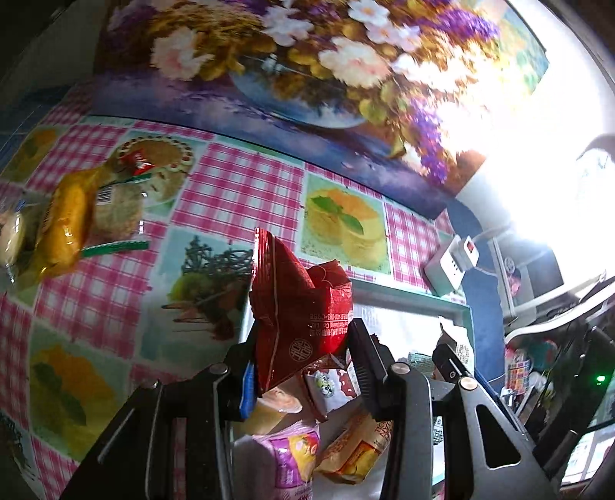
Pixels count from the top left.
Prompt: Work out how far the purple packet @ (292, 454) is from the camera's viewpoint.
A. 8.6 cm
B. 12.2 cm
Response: B.

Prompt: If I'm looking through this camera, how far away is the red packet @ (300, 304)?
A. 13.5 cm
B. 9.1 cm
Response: B.

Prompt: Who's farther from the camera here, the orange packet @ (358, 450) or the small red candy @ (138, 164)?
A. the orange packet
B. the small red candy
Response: B.

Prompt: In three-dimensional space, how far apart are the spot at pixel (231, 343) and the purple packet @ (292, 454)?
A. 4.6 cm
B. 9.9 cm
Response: B.

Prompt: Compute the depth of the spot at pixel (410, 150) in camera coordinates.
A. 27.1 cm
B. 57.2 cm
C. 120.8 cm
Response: A.

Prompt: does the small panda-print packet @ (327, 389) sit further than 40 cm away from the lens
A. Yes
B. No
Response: B.

